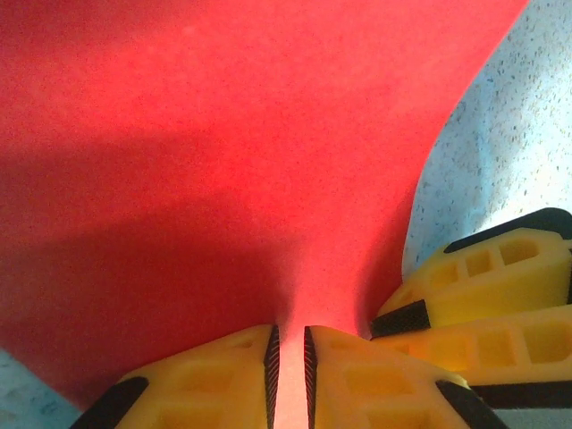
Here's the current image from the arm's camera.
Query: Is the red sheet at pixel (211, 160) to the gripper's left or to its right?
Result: left
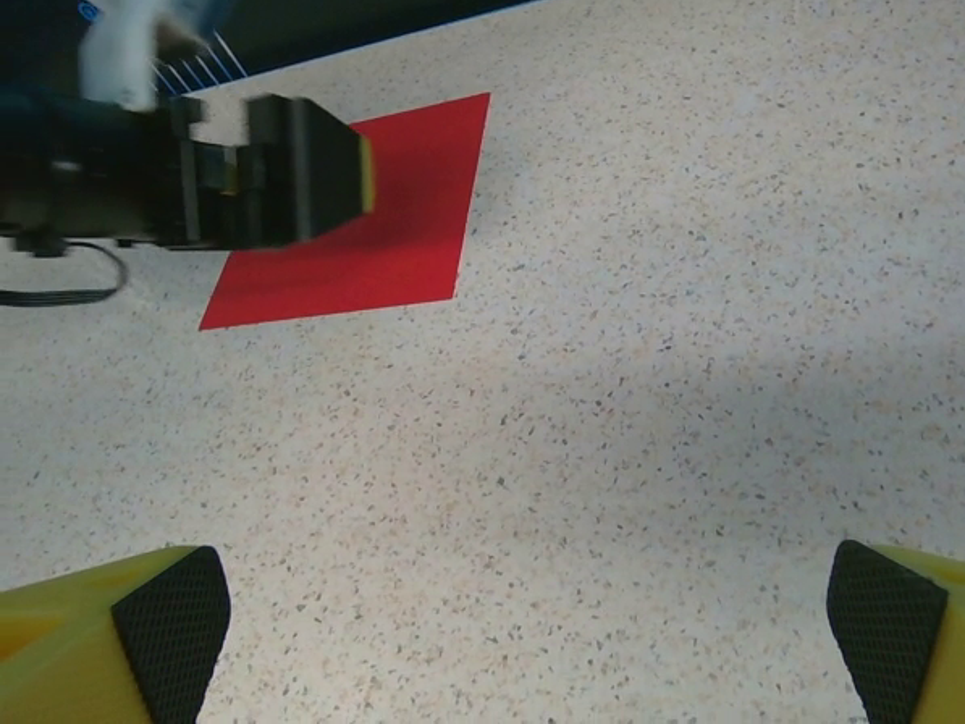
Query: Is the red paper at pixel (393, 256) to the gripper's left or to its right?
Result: left
